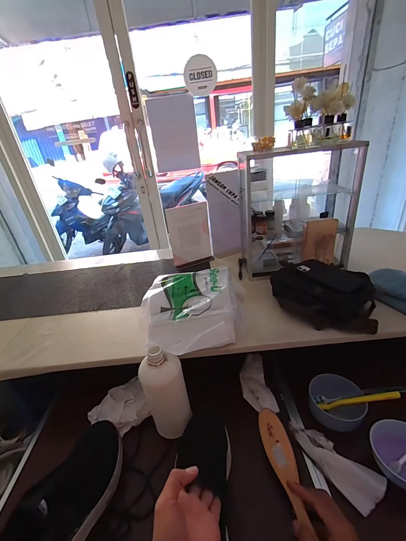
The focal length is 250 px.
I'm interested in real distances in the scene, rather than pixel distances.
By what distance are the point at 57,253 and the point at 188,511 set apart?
1891 mm

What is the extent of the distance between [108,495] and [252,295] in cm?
51.6

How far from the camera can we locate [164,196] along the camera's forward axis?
7.937ft

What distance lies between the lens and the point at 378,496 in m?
0.415

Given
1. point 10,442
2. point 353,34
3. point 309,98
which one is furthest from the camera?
point 353,34

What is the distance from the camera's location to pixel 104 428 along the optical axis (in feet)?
1.703

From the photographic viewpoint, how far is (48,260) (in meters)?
1.834

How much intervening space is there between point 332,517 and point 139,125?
67.20 inches

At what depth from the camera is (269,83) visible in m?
1.375

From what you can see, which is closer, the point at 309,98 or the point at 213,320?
the point at 213,320

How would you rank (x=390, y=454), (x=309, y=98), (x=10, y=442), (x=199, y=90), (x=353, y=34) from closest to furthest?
(x=390, y=454)
(x=309, y=98)
(x=10, y=442)
(x=199, y=90)
(x=353, y=34)

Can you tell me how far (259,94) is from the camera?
1449 mm

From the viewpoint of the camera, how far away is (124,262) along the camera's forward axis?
1.015m

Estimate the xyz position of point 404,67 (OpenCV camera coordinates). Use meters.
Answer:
(1.267, -1.277, 1.602)

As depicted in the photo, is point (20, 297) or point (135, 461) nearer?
point (135, 461)

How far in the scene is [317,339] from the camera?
0.551 meters

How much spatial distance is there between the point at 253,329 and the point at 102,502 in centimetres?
42.4

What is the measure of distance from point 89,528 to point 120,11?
6.208ft

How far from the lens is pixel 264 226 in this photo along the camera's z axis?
779 mm

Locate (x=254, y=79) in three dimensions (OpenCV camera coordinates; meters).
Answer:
(0.285, -1.064, 1.413)

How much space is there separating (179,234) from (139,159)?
0.959 metres

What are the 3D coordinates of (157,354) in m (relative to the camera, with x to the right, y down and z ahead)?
(-0.086, 0.157, 0.477)

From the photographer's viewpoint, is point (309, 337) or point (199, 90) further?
point (199, 90)
